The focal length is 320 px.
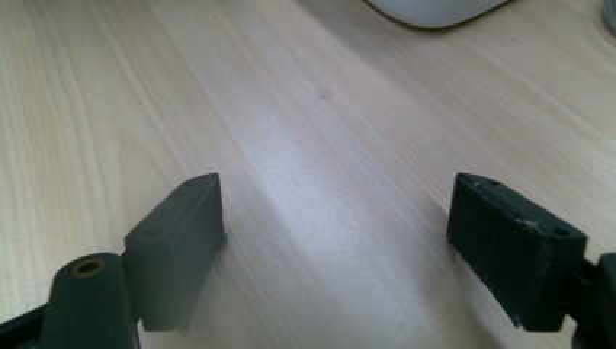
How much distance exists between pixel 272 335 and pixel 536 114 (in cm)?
13.4

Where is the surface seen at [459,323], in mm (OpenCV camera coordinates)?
(46, 44, 93)

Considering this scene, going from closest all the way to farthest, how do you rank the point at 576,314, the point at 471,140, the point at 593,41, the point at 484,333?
the point at 576,314 < the point at 484,333 < the point at 471,140 < the point at 593,41

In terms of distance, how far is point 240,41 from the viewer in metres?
0.156

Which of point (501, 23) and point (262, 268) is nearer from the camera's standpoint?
point (262, 268)

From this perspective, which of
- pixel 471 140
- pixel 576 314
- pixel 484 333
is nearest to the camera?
pixel 576 314

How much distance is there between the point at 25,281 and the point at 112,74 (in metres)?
0.093

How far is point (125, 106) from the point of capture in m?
0.138

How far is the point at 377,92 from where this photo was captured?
5.42 inches

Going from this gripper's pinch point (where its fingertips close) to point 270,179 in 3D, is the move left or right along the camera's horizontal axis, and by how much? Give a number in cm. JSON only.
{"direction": "left", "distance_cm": 2.2}

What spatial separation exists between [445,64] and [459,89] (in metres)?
0.016

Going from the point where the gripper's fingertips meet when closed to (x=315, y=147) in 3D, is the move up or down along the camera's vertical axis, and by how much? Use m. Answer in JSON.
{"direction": "up", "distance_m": 0.019}

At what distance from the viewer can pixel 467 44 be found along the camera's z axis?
0.151 meters

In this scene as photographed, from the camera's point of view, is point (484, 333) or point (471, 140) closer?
point (484, 333)

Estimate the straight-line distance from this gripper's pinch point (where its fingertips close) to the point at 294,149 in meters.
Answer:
0.026

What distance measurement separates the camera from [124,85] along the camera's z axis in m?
0.144

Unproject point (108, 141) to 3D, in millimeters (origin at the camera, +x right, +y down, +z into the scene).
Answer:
(-82, -14, 129)

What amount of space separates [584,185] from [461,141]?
0.147 ft

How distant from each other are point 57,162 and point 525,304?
16.0 centimetres

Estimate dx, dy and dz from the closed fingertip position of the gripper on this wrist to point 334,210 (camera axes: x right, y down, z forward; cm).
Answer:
(0.1, 0.4, 0.0)

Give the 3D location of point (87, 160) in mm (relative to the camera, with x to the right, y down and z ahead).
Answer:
(-87, -6, 124)

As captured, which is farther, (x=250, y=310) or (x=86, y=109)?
(x=86, y=109)

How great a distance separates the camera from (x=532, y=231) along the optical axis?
0.063m

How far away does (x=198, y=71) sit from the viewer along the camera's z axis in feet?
0.481

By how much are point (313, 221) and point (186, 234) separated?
51mm

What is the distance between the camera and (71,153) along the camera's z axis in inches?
4.97

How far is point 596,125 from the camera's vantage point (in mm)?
126
